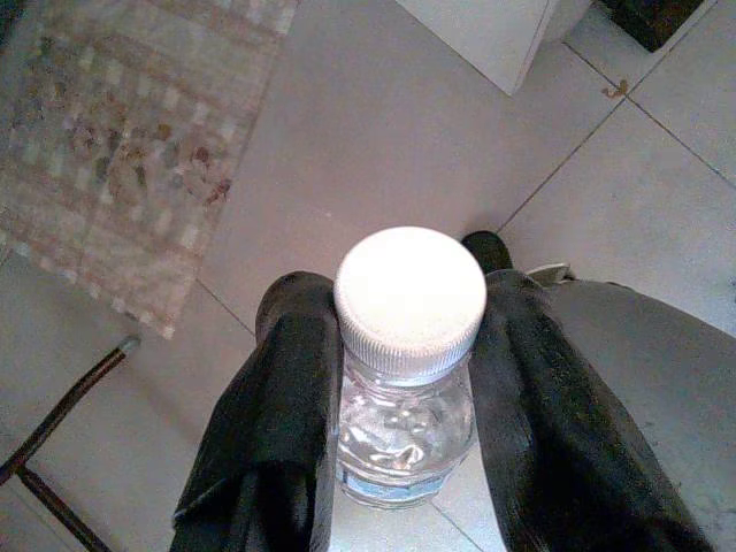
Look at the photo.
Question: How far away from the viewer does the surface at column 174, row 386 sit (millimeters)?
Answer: 781 millimeters

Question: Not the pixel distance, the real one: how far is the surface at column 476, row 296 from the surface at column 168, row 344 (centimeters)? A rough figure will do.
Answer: 79 centimeters

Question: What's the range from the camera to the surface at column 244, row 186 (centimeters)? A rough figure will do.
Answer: 71 centimeters

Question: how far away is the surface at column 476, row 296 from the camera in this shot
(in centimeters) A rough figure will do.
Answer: 9 centimeters

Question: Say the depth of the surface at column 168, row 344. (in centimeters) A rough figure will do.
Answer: 77 centimeters

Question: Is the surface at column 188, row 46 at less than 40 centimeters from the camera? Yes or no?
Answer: no

